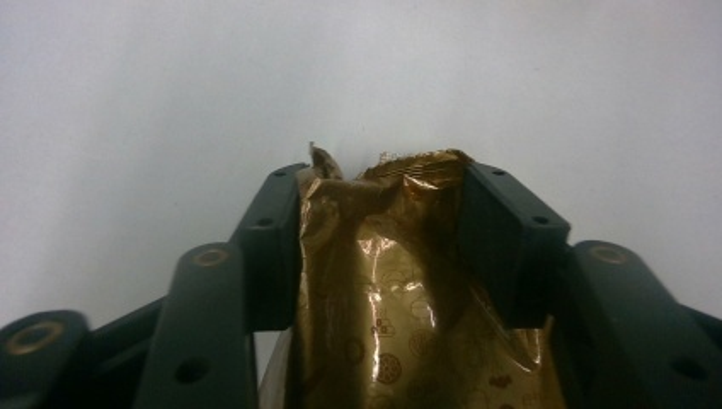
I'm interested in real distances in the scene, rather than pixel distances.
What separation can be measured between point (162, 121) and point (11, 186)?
0.145 feet

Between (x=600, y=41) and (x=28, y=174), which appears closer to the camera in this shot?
(x=28, y=174)

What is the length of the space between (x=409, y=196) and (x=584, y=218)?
2.60 inches

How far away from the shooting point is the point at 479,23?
0.13 m

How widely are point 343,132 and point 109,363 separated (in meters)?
0.08

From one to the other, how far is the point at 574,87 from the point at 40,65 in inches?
6.67

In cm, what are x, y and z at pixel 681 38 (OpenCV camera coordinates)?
(11.5, -6.0, 13.2)

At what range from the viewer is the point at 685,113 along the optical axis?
0.13 m

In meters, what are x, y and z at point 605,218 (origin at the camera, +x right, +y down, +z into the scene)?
(0.078, 0.005, 0.118)

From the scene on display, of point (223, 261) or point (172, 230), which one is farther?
point (172, 230)

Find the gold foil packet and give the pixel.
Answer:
[383, 282]

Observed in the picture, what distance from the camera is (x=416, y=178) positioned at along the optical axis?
8.9 centimetres

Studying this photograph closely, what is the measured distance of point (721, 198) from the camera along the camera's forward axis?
0.12 metres

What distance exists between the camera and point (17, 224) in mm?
102

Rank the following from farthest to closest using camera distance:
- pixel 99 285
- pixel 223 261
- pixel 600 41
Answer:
pixel 600 41
pixel 99 285
pixel 223 261

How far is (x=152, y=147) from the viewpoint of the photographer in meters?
0.11

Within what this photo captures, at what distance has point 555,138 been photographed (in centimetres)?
12.1

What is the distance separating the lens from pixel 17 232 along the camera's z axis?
0.332 feet
